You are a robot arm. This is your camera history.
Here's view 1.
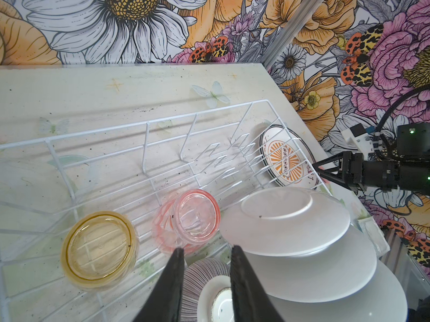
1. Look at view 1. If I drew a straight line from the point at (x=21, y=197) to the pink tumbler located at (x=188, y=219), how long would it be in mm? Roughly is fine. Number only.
237
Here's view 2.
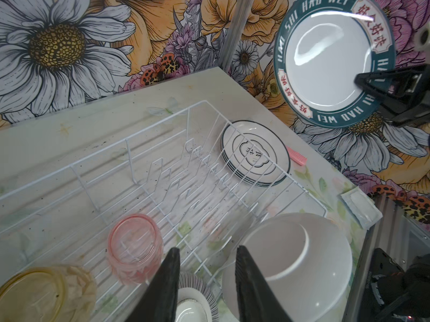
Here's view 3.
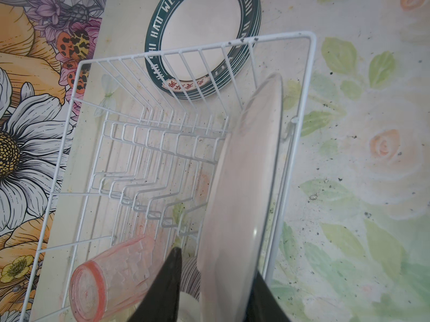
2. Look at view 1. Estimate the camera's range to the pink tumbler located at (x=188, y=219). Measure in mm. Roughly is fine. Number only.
217
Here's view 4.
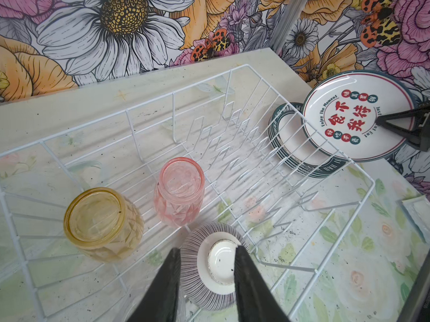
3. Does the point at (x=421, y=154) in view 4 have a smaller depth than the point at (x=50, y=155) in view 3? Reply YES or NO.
NO.
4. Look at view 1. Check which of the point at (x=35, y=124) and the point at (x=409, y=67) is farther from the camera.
point at (x=409, y=67)
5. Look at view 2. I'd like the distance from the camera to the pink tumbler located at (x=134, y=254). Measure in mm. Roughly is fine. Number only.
218
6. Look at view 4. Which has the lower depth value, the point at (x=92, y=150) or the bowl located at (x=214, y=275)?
bowl located at (x=214, y=275)
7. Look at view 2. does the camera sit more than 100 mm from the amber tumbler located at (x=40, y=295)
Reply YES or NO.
YES.
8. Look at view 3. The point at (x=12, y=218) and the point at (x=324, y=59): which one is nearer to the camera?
point at (x=324, y=59)
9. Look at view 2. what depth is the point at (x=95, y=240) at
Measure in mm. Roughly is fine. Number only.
307
